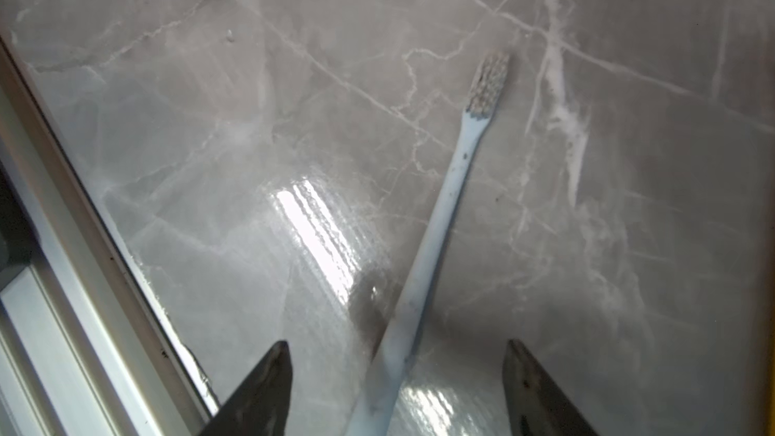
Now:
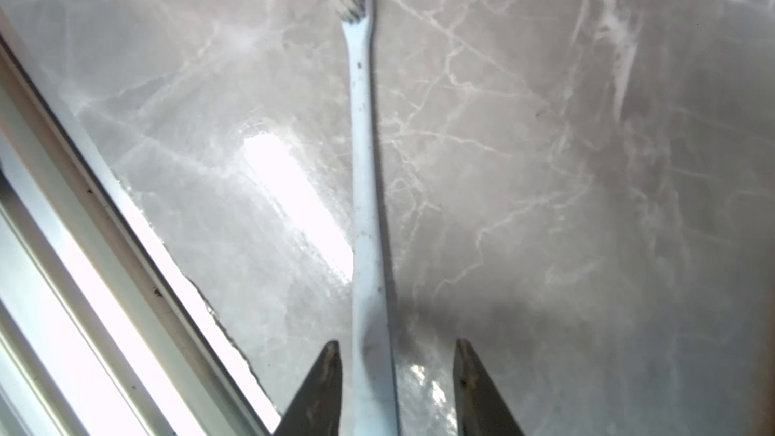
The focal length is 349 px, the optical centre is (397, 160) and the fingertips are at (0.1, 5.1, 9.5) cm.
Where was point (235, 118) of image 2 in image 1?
[231, 201]
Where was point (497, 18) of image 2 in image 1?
[457, 112]
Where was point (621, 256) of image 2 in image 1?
[584, 338]
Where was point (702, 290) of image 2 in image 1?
[668, 376]
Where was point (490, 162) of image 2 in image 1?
[454, 243]
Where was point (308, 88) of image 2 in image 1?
[292, 174]
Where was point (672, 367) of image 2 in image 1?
out of view
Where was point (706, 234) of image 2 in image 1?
[668, 318]
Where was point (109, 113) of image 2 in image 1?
[128, 196]
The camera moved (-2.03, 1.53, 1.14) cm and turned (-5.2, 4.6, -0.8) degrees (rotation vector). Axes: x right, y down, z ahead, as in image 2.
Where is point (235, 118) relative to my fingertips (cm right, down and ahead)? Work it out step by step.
In image 1: (231, 201)
Lens distortion: small, but non-square pixels can throw off triangulation
Estimated depth ≈ 12.1 cm
Right of the camera ≈ -5.6 cm
Down from the camera ≈ -1.3 cm
Offset = (right, down, depth) − fingertips = (-5.6, -1.3, 12.1) − (0.1, 5.1, 9.5) = (-5.7, -6.4, 2.6) cm
Is that point where the fingertips would close? no
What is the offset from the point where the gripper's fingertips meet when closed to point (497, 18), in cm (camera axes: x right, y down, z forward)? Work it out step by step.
In image 1: (457, 112)
Lens distortion: small
Without the rotation = (457, 112) rotated by (5.2, -4.6, 0.8) degrees = (430, 81)
Disparity in x = 430 − 497 = -67 px
Pixels from centre = 430 − 397 = 33 px
Depth = (focal length × move right − pixels from centre × move ahead) / disparity = (349 × (-2.03) − 33 × 1.14) / (-67) = (-708.47 − 37.62) / (-67) = -746.09 / (-67) = 11.1 cm
Right of the camera ≈ 3.2 cm
Down from the camera ≈ -4.2 cm
Offset = (right, down, depth) − fingertips = (3.2, -4.2, 11.1) − (0.1, 5.1, 9.5) = (3.1, -9.3, 1.6) cm
Is that point where the fingertips would close? no
